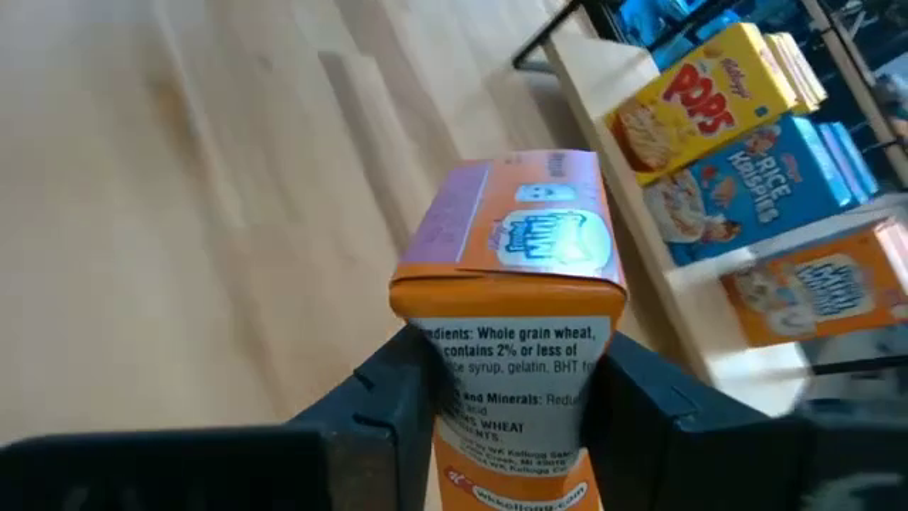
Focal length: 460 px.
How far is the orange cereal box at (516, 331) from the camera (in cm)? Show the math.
Real span ≈ 3.4 cm
Edges: (423, 331), (613, 331)
Span in pixels = 613 - 423 = 190 px
Depth = focal length · real span / span in pixels = 460 · 3.4 / 190 = 8.2 cm
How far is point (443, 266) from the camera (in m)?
0.085
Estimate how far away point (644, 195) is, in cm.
40.1
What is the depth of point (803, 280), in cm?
38.4
